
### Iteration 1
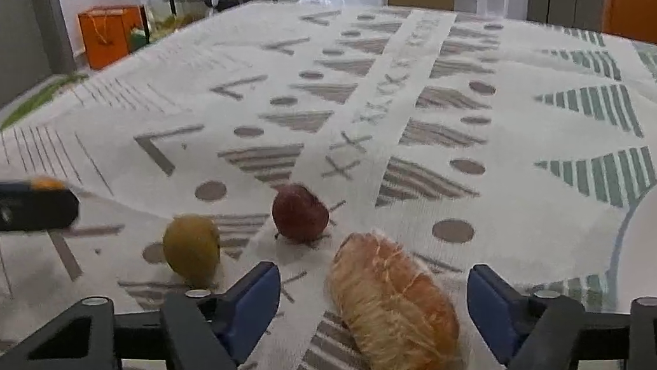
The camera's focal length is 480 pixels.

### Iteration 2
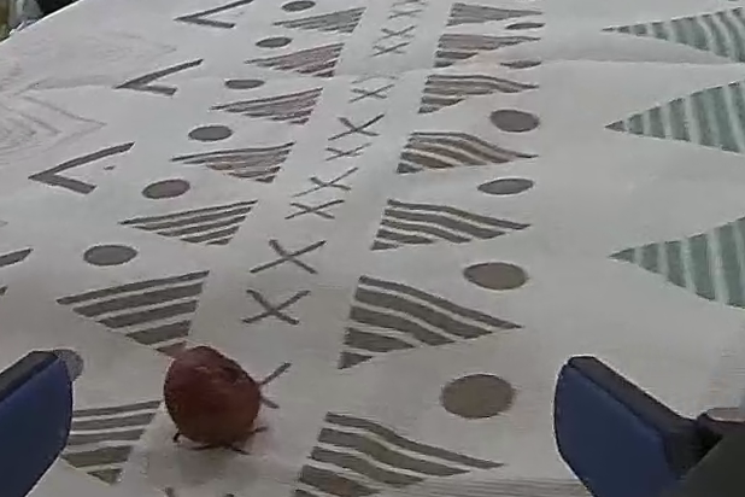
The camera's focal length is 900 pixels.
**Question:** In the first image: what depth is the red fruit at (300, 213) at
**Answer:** 19.8cm

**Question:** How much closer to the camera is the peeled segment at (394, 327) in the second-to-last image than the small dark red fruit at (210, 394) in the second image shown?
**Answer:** 6.7cm

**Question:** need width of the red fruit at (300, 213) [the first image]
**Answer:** 2.6cm

